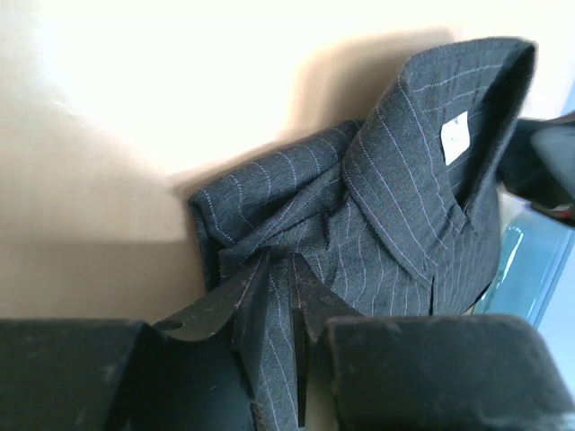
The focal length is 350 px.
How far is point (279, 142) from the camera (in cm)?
14.9
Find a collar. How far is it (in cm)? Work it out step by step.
Location: (393, 171)
Endpoints: (396, 258), (458, 43)
Size in pixels = √((458 - 396)² + (258 - 43)²) = 224 px
True size ≈ 11.0 cm
Depth = focal length · true size / size in pixels = 350 · 11.0 / 224 = 17.2 cm
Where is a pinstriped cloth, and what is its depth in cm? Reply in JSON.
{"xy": [393, 226], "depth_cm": 17.2}
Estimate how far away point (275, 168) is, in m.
0.14
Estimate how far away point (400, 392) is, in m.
0.03
